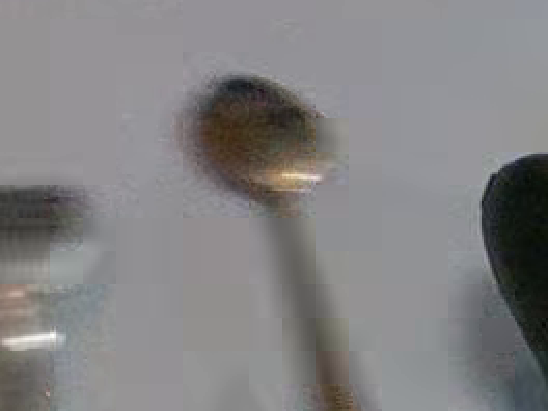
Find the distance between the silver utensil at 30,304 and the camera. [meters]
0.199 meters.
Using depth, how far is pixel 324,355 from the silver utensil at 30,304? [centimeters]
7.3 centimeters.
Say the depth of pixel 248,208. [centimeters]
25.5 centimeters.
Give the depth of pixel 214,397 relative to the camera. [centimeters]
20.2 centimeters.
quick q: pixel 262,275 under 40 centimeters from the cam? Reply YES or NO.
YES.
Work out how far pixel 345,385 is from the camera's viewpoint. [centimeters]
21.1 centimeters.
